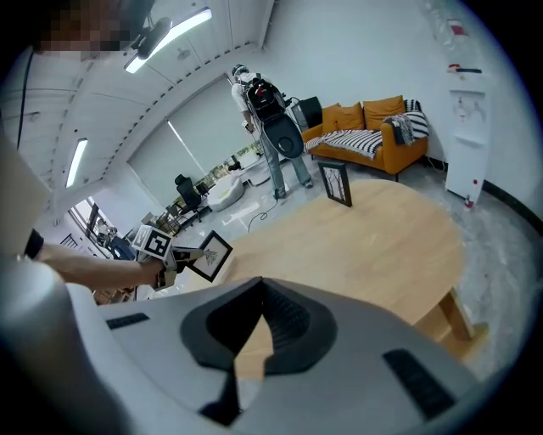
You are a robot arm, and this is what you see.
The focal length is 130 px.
Okay, how far behind the spot at (292, 251) does the spot at (215, 278) sit? Use cm. Leave out the unit. 7.4
Which one is deeper in the image, the spot at (279, 211) or the spot at (346, 218)? spot at (279, 211)
Between the spot at (351, 197) and the spot at (188, 260), how far is it? Use cm. Leave out the unit. 57.0
camera to the spot at (351, 197) distance pls
Use cm. Leave out the unit. 41.0
Distance of the spot at (322, 270) from the lens? Use cm. Leave out the unit. 28.5
Is the camera more than 10 centimeters away from the spot at (188, 260)? Write 1 for yes and 0 for no. 1
